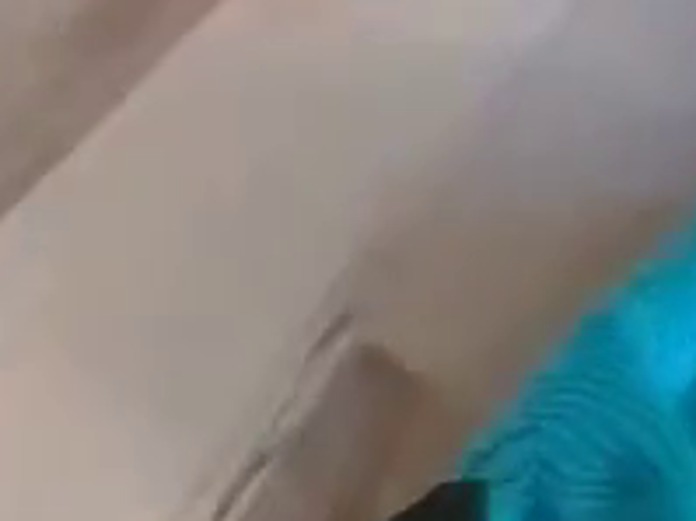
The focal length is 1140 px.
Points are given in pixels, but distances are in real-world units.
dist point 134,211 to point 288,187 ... 0.9 in
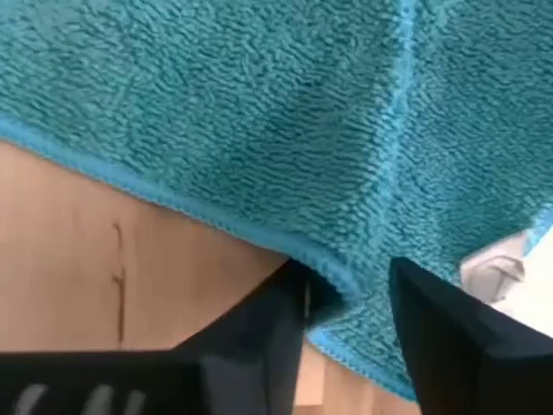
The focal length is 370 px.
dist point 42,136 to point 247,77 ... 2.2 in
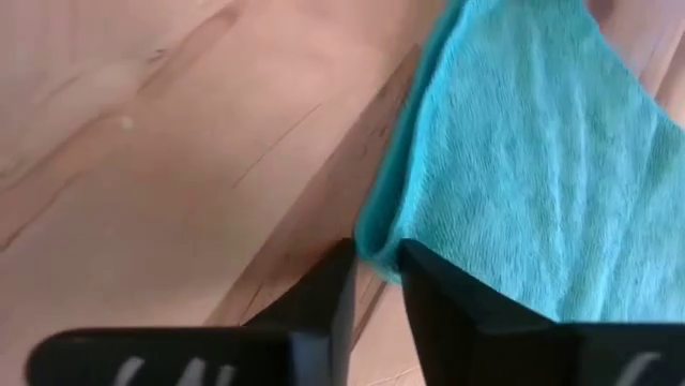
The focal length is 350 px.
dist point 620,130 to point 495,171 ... 3.3 in
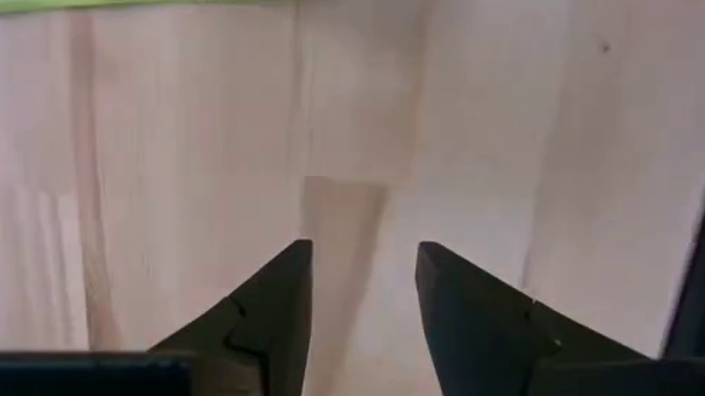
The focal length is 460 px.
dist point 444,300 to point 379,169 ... 2.7 in
